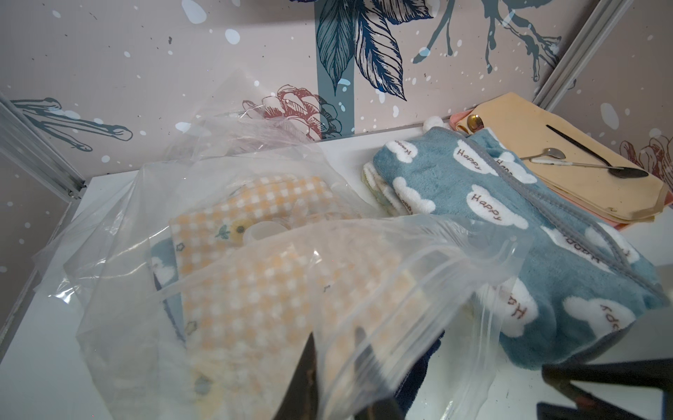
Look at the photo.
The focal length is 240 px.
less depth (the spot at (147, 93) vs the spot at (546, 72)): The spot at (147, 93)
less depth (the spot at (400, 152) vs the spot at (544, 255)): The spot at (544, 255)
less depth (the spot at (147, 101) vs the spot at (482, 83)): The spot at (147, 101)
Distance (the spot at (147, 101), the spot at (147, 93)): 15 mm
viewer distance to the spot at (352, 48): 489 mm
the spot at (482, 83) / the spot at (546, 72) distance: 209 mm
